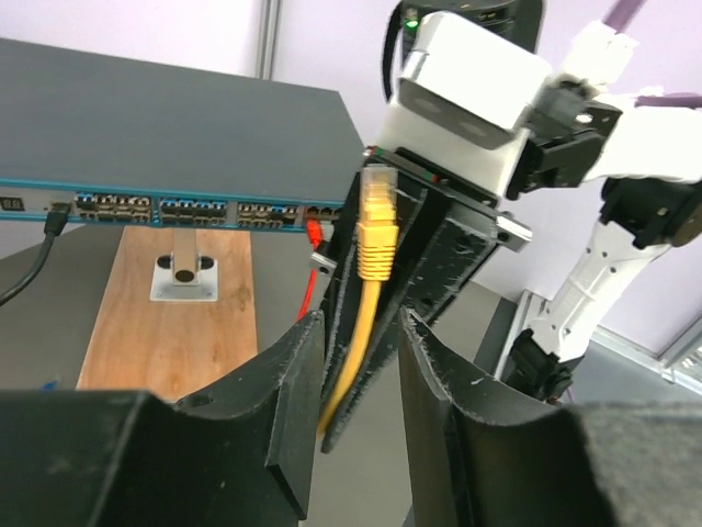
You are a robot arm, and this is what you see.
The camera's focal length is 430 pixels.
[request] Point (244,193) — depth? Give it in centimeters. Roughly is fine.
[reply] Its depth is about 40 centimeters.
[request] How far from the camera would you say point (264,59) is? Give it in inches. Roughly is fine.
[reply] About 37 inches.
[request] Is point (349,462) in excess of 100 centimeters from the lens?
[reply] no
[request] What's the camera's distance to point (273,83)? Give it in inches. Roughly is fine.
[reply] Roughly 24 inches from the viewpoint.
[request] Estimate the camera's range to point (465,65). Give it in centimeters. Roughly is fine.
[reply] Depth: 13 centimeters.
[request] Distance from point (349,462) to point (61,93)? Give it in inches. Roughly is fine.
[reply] My estimate is 21 inches.
